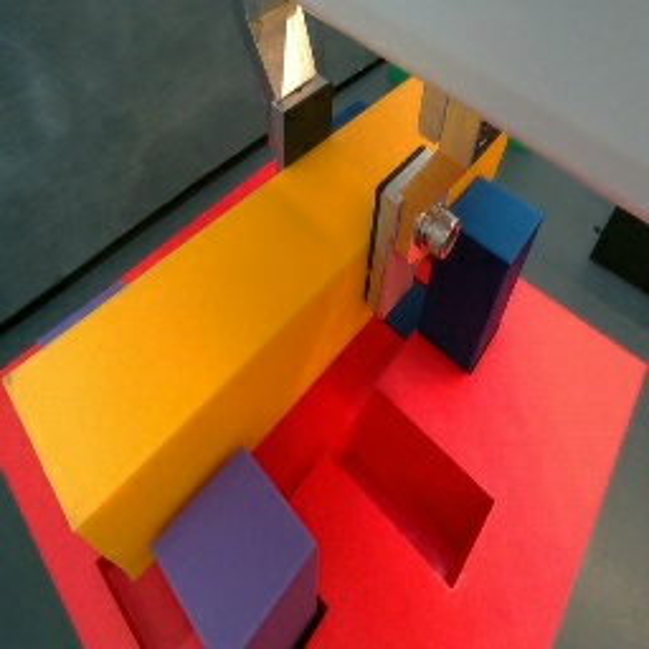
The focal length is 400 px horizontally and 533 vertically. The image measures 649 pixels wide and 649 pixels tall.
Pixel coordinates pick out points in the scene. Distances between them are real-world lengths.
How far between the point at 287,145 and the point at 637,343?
10.61 inches

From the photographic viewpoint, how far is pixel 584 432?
17.4cm

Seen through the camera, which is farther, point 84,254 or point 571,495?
point 84,254

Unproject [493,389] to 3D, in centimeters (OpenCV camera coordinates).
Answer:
(8.3, 2.2, 18.5)

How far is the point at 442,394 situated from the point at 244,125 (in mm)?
271

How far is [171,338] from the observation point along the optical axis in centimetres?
9.7

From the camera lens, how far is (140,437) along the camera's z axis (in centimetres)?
8.4

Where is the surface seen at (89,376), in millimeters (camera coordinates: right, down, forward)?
(-52, 8, 91)

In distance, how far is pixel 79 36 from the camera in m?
0.29

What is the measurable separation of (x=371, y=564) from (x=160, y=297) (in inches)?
4.13

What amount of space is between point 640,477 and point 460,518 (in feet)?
0.40

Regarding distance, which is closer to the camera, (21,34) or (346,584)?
(346,584)

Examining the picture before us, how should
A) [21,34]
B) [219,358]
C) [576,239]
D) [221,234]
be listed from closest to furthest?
[219,358] → [221,234] → [21,34] → [576,239]

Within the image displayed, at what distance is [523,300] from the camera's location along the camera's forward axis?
21.2cm

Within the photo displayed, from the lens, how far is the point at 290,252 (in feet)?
0.38

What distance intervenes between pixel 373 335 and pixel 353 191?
0.09 m

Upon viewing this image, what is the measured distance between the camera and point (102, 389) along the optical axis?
8.9 centimetres

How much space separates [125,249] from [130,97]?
0.09m

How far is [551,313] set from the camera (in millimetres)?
208

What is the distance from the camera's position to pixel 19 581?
193 mm

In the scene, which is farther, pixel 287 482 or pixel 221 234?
pixel 287 482

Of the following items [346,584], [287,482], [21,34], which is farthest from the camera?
[21,34]

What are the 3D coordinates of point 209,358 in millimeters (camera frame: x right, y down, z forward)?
(-26, 6, 95)
